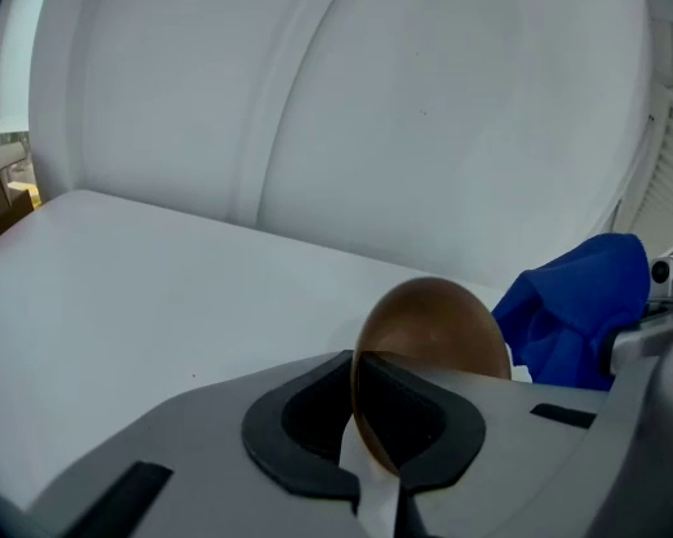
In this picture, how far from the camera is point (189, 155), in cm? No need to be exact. I'd estimate 18 cm.
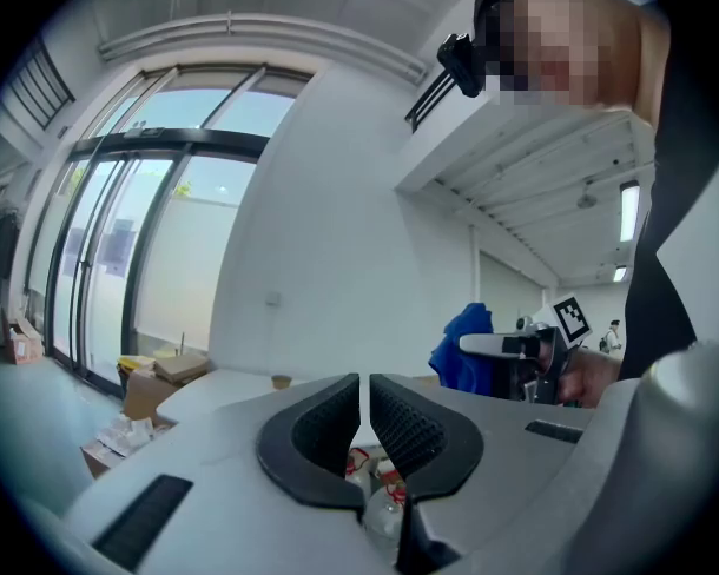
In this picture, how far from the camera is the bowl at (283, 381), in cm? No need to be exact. I'd estimate 88 cm.
